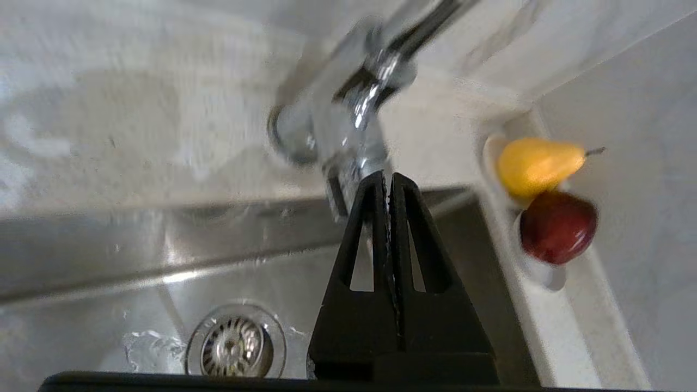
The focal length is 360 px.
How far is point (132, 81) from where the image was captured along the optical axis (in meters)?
0.23

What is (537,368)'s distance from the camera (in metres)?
0.43

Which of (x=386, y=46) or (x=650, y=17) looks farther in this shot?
(x=650, y=17)

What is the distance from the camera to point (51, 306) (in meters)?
0.33

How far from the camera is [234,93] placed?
0.895 ft

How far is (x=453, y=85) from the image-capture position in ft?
1.37

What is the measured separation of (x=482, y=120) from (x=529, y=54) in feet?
0.39

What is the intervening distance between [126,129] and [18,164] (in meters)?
0.06

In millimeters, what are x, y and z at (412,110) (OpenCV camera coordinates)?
(73, -106, 418)

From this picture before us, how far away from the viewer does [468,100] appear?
459mm

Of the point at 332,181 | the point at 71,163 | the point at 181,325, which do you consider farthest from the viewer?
the point at 181,325

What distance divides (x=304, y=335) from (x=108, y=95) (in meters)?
0.36

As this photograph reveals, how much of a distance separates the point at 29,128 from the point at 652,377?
2.150 feet

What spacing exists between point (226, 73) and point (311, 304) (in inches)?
13.07

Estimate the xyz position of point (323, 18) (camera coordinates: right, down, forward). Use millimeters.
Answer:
(-21, -140, 271)

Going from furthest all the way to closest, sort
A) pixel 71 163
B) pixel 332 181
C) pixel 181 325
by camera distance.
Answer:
pixel 181 325 → pixel 332 181 → pixel 71 163

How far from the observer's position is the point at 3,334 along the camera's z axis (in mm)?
308

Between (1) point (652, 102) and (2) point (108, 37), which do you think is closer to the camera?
(2) point (108, 37)

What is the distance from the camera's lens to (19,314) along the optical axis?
316 millimetres

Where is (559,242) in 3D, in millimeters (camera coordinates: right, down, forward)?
(245, 49, 415)

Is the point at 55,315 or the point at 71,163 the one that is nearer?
the point at 71,163

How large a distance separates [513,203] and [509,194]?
0.01 meters

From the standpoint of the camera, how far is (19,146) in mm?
182
